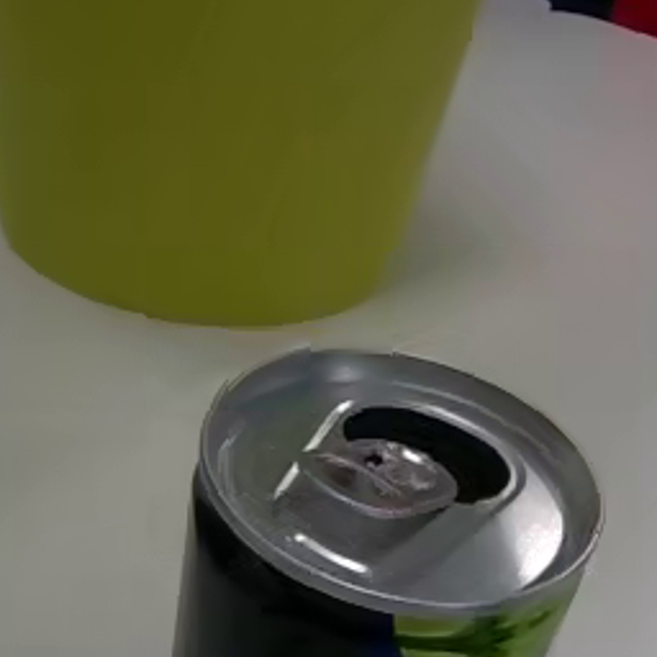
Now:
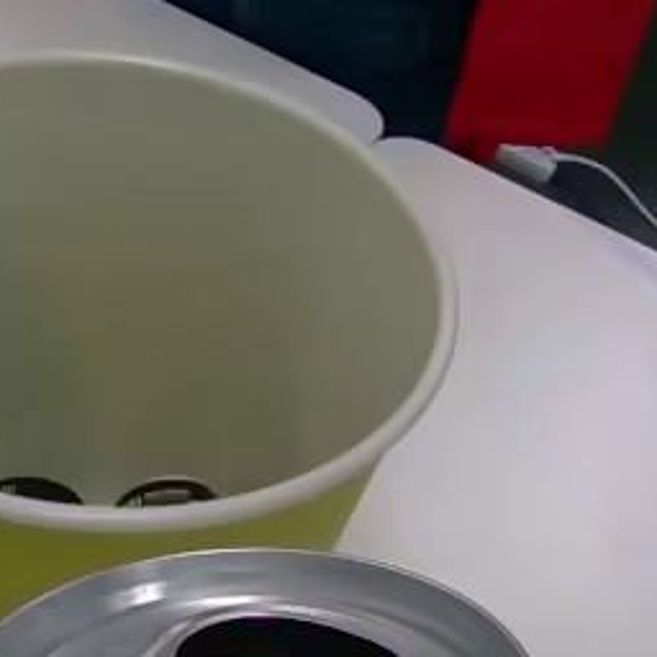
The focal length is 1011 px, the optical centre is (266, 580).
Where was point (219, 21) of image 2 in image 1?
out of view
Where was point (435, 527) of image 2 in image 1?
[605, 217]
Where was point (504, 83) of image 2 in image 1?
out of view
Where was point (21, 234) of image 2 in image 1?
out of view
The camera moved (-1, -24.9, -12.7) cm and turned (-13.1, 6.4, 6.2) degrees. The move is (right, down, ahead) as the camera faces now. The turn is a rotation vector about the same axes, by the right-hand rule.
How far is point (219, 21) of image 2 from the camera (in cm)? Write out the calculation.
In image 1: out of view, so can't triangulate
Depth: about 81.7 cm
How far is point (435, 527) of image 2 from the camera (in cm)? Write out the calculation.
In image 1: (605, 217)
Lens distortion: small
With the camera's turn undone = (605, 217) rotated by (13.1, -6.4, -6.2) degrees = (459, -89)
Shift in y = -89 - 527 = -616 px
Pixels from centre = -89 - 580 = -669 px
Depth = (focal length * move down - pixels from centre * move ahead) / shift = (1011 * (-24.9) - (-669) * (-12.7)) / (-616) = (-25173.9 - 8496.3) / (-616) = -33670.2 / (-616) = 54.7 cm
